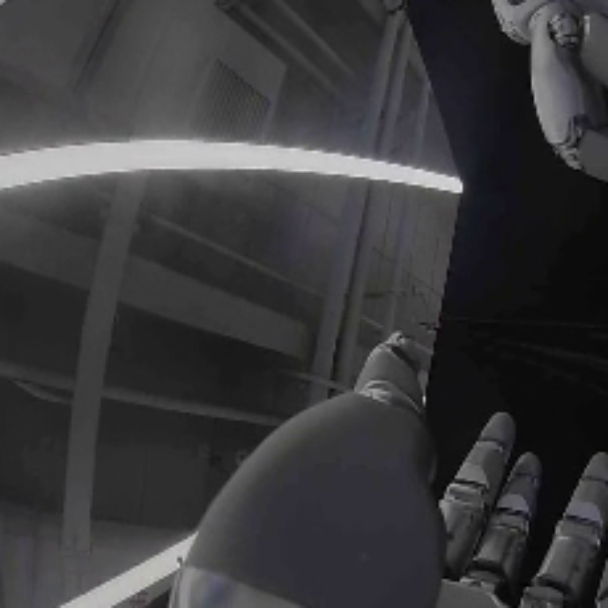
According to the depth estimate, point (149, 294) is 2.31 m from the camera.
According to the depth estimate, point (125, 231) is 2.08 m from the camera.
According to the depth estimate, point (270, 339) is 2.84 m from the camera.
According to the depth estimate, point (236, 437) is 2.95 m from the camera.
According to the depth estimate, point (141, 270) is 2.28 m from the camera.
